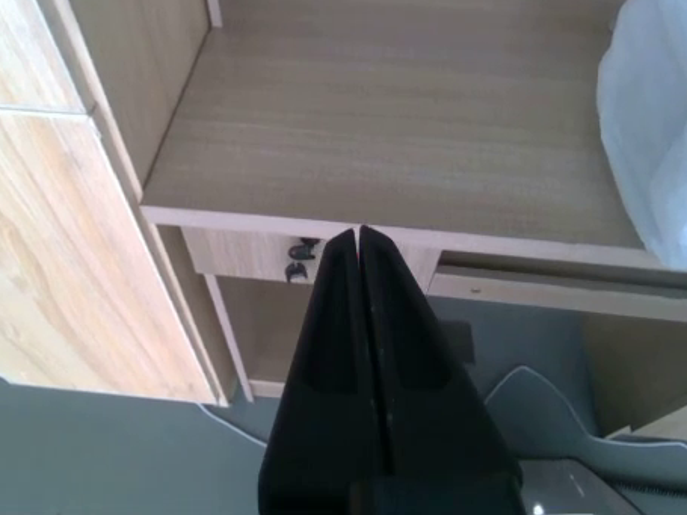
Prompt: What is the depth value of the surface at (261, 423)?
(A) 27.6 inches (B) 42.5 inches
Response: (B)

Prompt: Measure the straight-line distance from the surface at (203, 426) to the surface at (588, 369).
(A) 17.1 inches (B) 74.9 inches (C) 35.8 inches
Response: (C)

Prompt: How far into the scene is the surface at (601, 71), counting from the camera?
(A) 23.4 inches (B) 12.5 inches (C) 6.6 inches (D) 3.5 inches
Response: (A)

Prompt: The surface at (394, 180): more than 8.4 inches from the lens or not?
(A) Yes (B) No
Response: (A)

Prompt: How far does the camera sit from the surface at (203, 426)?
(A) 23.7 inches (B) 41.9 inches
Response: (B)

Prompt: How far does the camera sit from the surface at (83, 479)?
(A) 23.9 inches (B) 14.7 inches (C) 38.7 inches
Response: (C)

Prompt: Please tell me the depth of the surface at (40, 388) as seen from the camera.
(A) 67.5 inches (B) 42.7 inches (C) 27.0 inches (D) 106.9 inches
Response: (B)

